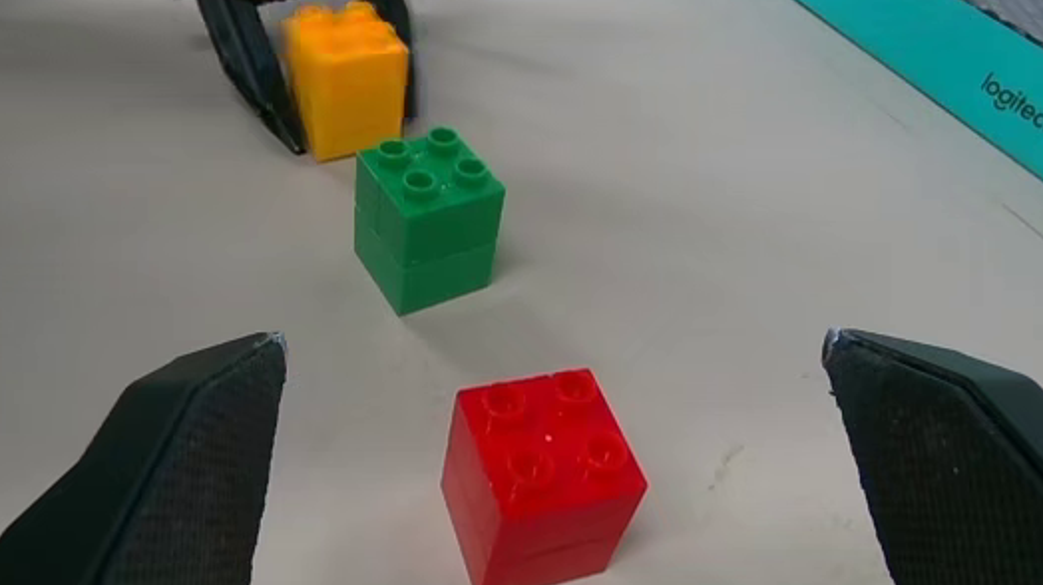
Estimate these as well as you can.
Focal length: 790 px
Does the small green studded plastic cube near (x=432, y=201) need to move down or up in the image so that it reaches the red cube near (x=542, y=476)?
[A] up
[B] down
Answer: B
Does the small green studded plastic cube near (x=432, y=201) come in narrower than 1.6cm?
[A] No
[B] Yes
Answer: A
